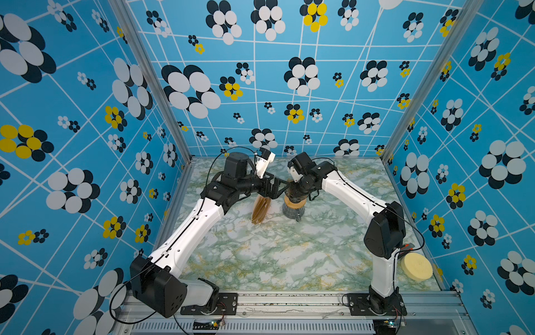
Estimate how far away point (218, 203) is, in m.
0.510
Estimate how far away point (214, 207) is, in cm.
50.3
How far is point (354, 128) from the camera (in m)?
1.117
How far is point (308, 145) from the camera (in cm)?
121.8
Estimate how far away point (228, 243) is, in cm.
90.6
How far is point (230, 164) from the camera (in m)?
0.553
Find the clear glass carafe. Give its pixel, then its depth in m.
(296, 214), 0.899 m
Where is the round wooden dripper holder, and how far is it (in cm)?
(295, 206), 90.4 cm
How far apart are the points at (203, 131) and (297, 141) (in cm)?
52.4
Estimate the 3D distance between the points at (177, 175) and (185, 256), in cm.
81.6
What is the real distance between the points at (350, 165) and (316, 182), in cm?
63.8
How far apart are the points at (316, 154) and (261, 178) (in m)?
0.706
